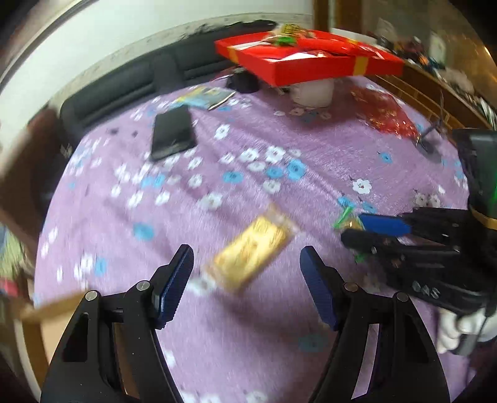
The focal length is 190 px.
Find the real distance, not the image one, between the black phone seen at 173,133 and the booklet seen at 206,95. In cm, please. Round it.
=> Around 14 centimeters.
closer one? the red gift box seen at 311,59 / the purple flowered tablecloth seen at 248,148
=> The red gift box.
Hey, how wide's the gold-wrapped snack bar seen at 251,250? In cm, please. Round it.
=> Around 4 centimeters.
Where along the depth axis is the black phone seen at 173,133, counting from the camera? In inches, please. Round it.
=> Around 12 inches.
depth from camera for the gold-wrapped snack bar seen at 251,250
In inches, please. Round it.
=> Around 6 inches.
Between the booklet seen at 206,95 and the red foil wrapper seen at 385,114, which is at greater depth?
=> The booklet.
